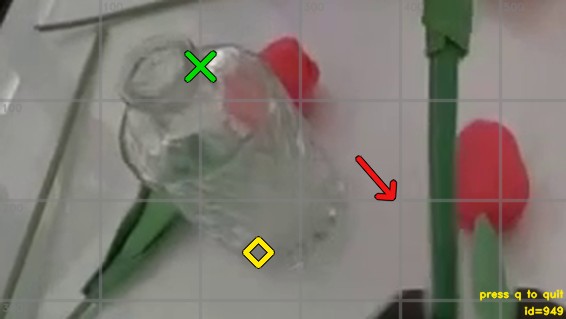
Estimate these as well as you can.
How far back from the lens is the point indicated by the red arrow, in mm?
Looks like 295 millimeters.
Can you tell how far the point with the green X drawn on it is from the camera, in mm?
242 millimeters, roughly.
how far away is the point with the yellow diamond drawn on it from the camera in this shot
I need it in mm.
About 286 millimeters.
